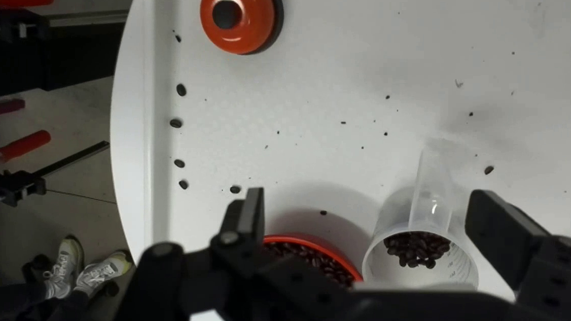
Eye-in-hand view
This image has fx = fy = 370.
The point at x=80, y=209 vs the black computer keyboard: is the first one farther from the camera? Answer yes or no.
This image doesn't seem to have a black computer keyboard in it.
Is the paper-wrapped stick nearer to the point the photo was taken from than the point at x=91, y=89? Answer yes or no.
I can't spot any paper-wrapped stick.
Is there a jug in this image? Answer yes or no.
Yes.
